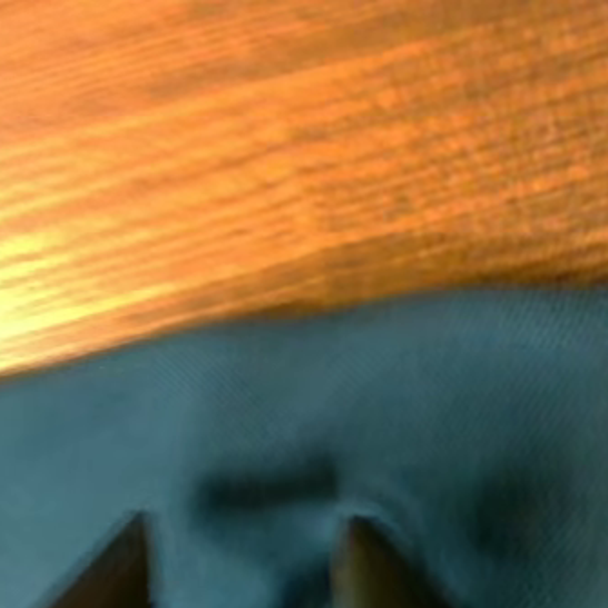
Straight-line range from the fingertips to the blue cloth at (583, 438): 0.062 m.
